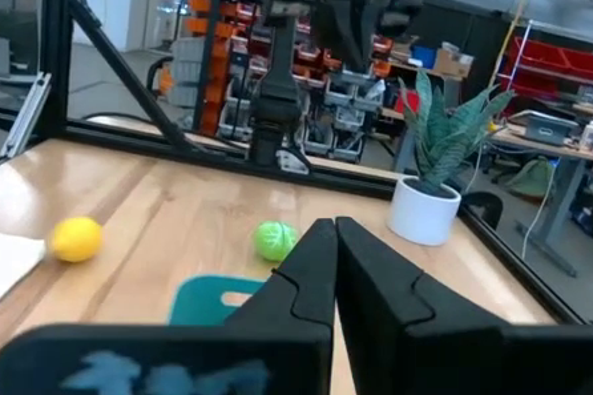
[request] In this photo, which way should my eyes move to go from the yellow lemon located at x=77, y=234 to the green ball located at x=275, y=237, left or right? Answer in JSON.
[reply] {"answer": "right"}
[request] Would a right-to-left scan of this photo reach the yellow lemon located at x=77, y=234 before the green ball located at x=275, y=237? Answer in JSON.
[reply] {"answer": "no"}
